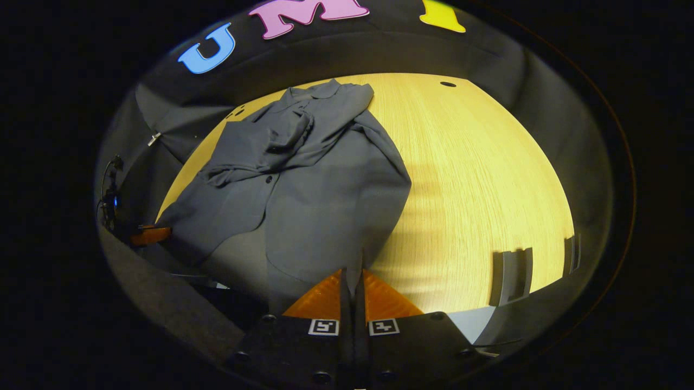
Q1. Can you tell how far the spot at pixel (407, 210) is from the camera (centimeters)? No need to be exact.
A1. 19cm.

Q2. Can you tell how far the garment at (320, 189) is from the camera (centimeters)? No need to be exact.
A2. 21cm.

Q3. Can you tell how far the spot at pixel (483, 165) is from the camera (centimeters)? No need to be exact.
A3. 20cm.

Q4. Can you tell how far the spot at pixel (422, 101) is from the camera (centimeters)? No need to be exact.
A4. 33cm.

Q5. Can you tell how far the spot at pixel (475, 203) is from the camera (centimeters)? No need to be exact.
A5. 18cm.

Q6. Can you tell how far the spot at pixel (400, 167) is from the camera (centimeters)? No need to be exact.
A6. 20cm.

